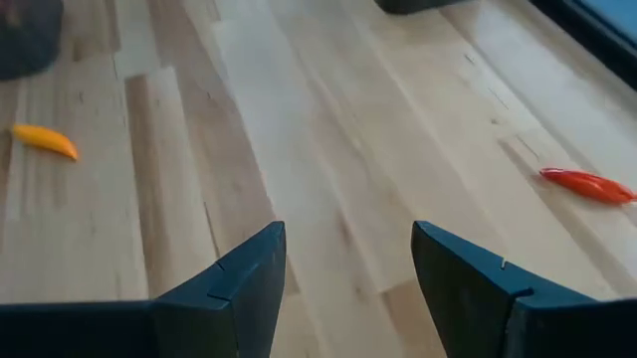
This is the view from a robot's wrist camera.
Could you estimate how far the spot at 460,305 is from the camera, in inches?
3.0 in

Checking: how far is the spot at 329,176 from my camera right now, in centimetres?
23.5 cm

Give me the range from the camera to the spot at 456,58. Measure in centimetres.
29.5 cm

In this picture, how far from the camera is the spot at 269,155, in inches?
9.6 in

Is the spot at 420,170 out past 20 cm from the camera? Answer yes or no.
yes

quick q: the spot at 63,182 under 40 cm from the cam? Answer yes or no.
yes

